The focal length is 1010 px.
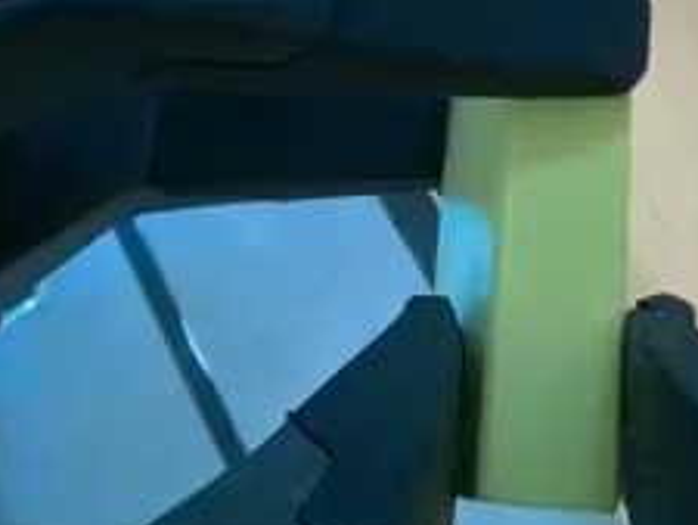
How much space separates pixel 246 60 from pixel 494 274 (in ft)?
0.108

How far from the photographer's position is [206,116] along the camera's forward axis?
13.7 centimetres

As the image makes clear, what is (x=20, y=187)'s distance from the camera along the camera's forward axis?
5.46 inches

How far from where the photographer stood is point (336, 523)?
62 millimetres

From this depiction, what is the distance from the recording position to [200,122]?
0.137 metres

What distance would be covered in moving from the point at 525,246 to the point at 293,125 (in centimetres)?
4.7

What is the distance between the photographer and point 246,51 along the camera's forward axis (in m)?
0.092

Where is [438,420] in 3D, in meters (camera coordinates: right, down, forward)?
(0.007, 0.012, 0.079)

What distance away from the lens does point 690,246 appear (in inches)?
14.40

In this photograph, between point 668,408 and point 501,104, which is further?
point 501,104

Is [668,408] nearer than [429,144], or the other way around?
[668,408]

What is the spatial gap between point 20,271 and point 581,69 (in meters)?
0.086

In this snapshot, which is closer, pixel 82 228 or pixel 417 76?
pixel 417 76

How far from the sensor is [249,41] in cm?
9.1

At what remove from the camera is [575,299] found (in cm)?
10.2

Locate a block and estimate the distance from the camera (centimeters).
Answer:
(538, 299), 10.2 centimeters

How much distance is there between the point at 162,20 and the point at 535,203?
4.1cm

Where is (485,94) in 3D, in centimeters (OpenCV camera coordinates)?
(1.4, -1.8, 10.3)
